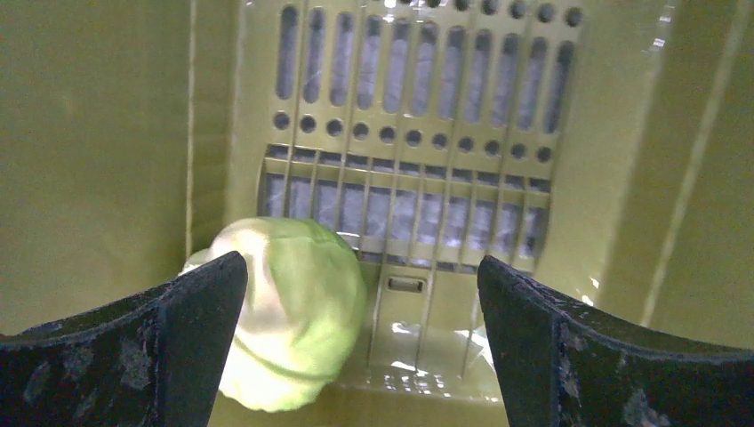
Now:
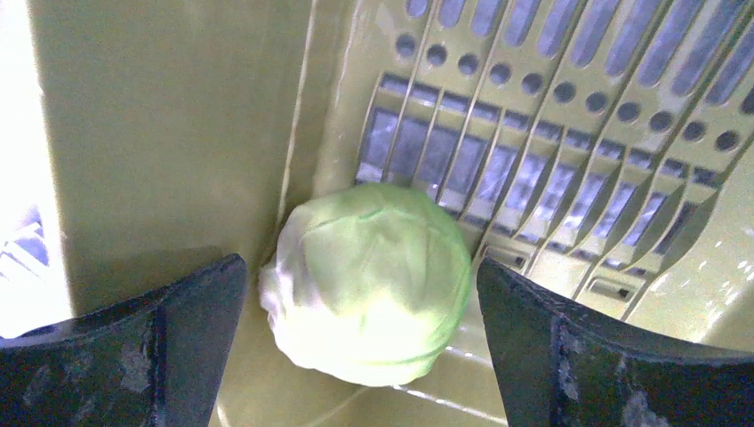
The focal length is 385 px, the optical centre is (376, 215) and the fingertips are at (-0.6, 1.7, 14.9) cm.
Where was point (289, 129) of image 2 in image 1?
[183, 198]
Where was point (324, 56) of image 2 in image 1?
[211, 137]
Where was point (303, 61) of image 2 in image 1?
[189, 141]
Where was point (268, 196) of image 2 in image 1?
[174, 254]
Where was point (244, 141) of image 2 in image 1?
[141, 212]
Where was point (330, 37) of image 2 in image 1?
[214, 122]
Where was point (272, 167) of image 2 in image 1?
[174, 231]
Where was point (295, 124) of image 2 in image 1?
[190, 192]
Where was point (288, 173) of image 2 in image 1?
[190, 235]
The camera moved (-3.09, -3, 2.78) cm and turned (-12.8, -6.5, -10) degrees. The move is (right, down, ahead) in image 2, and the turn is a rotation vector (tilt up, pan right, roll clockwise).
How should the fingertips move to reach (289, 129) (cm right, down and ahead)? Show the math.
Same point in image 1: (183, 198)
Lens distortion: small
Corrected for the turn = (183, 198) rotated by (12.8, 6.5, 10) degrees = (241, 83)
Parallax in x = 241 - 289 = -48 px
Pixels from centre = 241 - 376 = -135 px
Depth = (focal length × move right - pixels from centre × move ahead) / parallax = (385 × (-3.09) - (-135) × 2.78) / (-48) = (-1189.65 - (-375.3)) / (-48) = -814.35 / (-48) = 17.0 cm
Right of the camera = (x - centre x) × depth / focal length = (289 - 376) × 17.0 / 385 = -3.8 cm
Down from the camera = (y - centre y) × depth / focal length = (129 - 215) × 17.0 / 385 = -3.8 cm
Offset = (right, down, depth) - fingertips = (-3.8, -3.8, 17.0) - (-0.6, 1.7, 14.9) = (-3.2, -5.5, 2.1) cm
Between the fingers? no
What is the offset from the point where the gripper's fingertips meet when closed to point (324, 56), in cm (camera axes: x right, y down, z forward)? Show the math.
Same point in image 1: (211, 137)
Lens distortion: small
Corrected for the turn = (211, 137) rotated by (12.8, 6.5, 10) degrees = (274, 21)
Parallax in x = 274 - 324 = -50 px
Pixels from centre = 274 - 376 = -102 px
Depth = (focal length × move right - pixels from centre × move ahead) / parallax = (385 × (-3.09) - (-102) × 2.78) / (-50) = (-1189.65 - (-283.56)) / (-50) = -906.09 / (-50) = 18.1 cm
Right of the camera = (x - centre x) × depth / focal length = (324 - 376) × 18.1 / 385 = -2.4 cm
Down from the camera = (y - centre y) × depth / focal length = (56 - 215) × 18.1 / 385 = -7.5 cm
Offset = (right, down, depth) - fingertips = (-2.4, -7.5, 18.1) - (-0.6, 1.7, 14.9) = (-1.8, -9.2, 3.2) cm
Between the fingers? no
